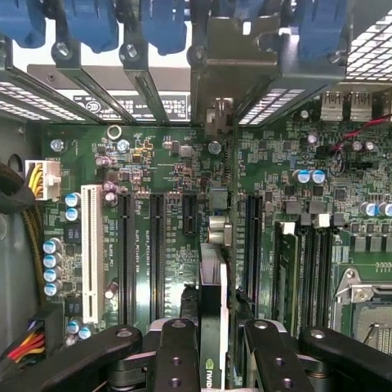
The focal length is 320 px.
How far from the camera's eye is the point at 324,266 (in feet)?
0.692

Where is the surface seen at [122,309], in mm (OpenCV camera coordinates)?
(-49, 75, 212)

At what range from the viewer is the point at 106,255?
21.0 cm

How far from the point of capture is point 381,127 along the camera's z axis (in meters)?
0.202

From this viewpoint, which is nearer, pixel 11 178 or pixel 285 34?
pixel 285 34

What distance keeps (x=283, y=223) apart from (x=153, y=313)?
10.3 cm

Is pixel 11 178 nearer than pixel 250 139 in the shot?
Yes

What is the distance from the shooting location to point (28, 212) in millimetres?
196

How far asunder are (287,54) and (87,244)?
157 millimetres

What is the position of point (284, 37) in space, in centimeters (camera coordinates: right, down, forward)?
(2.6, -4.7, 9.5)

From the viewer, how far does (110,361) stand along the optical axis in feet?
0.286

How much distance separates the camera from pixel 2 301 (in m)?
0.177

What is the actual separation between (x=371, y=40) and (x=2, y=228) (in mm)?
188

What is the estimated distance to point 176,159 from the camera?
20.8 centimetres

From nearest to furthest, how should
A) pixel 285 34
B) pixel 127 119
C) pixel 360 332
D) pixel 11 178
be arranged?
pixel 285 34 → pixel 11 178 → pixel 127 119 → pixel 360 332

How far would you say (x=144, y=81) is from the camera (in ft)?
0.365

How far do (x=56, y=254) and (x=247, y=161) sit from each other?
137 mm
